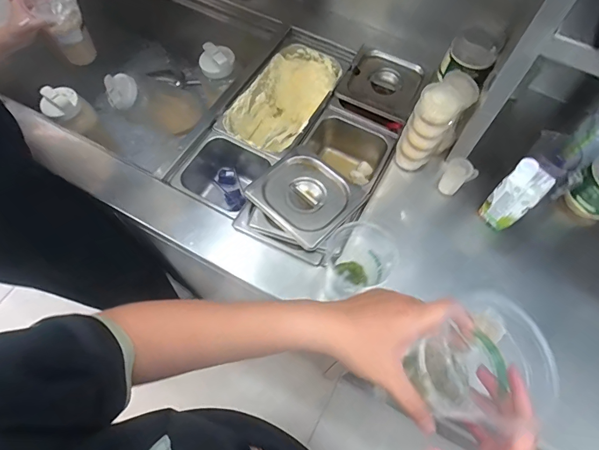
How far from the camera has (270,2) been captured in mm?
887

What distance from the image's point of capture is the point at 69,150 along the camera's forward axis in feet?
2.616

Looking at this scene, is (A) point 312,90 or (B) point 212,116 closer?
(B) point 212,116

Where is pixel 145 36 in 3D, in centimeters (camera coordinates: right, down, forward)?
(-46.1, -56.2, 115.1)

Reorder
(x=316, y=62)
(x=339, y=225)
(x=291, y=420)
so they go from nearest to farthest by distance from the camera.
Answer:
(x=339, y=225) < (x=316, y=62) < (x=291, y=420)

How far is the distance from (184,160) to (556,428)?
2.913 ft

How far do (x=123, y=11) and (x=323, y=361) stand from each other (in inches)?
47.17

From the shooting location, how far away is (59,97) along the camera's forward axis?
912 millimetres

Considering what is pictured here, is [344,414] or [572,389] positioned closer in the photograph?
[572,389]

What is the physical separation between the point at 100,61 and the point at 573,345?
1362 mm

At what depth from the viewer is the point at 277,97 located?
3.129ft

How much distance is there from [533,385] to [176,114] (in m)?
1.048

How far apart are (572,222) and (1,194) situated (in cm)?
106.7

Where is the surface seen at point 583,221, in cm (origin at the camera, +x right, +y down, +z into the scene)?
(53.7, -0.7, 72.7)

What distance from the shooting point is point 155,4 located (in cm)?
110.2

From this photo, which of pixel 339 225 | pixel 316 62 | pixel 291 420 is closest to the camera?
pixel 339 225

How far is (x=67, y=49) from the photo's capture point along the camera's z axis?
0.824 m

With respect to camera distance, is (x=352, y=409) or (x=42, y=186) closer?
(x=42, y=186)

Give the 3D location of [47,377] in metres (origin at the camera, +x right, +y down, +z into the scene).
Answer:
(-0.153, 0.093, 0.234)

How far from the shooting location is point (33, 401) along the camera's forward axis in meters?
0.218

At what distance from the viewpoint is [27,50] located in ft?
2.604

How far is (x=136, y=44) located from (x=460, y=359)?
3.979 ft

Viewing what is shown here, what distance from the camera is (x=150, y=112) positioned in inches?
39.14
